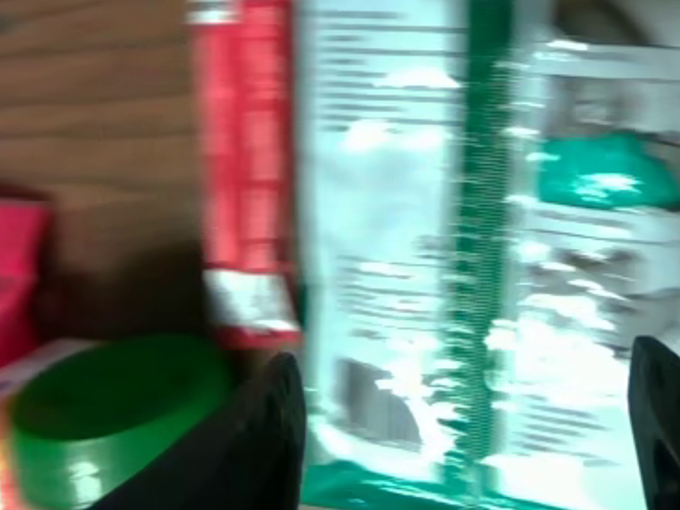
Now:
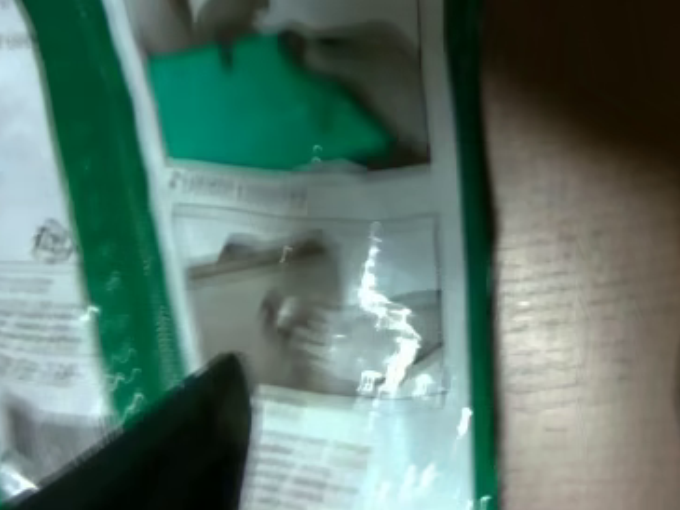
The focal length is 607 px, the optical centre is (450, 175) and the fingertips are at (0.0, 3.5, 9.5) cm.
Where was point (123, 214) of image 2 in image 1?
[494, 233]
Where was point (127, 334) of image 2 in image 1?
[466, 315]
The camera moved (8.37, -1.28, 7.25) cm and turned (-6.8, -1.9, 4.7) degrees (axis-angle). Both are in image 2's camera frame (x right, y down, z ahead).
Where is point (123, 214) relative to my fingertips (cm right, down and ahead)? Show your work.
In image 1: (494, 233)
Lens distortion: small
With the camera's turn undone = (494, 233) rotated by (6.8, 1.9, -4.7) degrees = (516, 156)
Parallax in x = 516 − 123 = 393 px
Pixels from centre = 516 − 450 = 66 px
Depth = (focal length × move right − pixels from centre × move ahead) ÷ parallax = (607 × 8.37 − 66 × 7.25) ÷ 393 = (5080.59 − 478.5) ÷ 393 = 4602.09 ÷ 393 = 11.7 cm
Right of the camera = (x − centre x) × depth ÷ focal length = (123 − 450) × 11.7 ÷ 607 = -6.3 cm
Down from the camera = (y − centre y) × depth ÷ focal length = (214 − 175) × 11.7 ÷ 607 = 0.8 cm
From the fingertips = (right, down, depth) − fingertips = (-6.3, 0.8, 11.7) − (0.0, 3.5, 9.5) = (-6.3, -2.7, 2.2) cm
Between the fingers? no
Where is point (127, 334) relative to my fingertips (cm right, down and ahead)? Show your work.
In image 1: (466, 315)
Lens distortion: small
With the camera's turn undone = (466, 315) rotated by (6.8, 1.9, -4.7) degrees = (494, 239)
Parallax in x = 494 − 127 = 367 px
Pixels from centre = 494 − 450 = 44 px
Depth = (focal length × move right − pixels from centre × move ahead) ÷ parallax = (607 × 8.37 − 44 × 7.25) ÷ 367 = (5080.59 − 319) ÷ 367 = 4761.59 ÷ 367 = 13.0 cm
Right of the camera = (x − centre x) × depth ÷ focal length = (127 − 450) × 13.0 ÷ 607 = -6.9 cm
Down from the camera = (y − centre y) × depth ÷ focal length = (334 − 175) × 13.0 ÷ 607 = 3.4 cm
From the fingertips = (right, down, depth) − fingertips = (-6.9, 3.4, 13.0) − (0.0, 3.5, 9.5) = (-6.9, -0.1, 3.5) cm
Between the fingers? no
